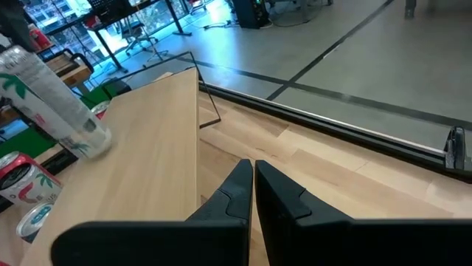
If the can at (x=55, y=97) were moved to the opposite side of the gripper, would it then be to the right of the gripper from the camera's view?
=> Yes.
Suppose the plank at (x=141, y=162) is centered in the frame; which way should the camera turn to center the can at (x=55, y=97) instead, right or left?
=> Left.
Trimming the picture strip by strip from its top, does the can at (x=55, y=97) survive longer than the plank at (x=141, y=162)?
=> No.
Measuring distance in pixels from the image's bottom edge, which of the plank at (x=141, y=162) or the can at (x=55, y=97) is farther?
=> The can.
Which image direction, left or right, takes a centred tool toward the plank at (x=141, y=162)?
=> Left.
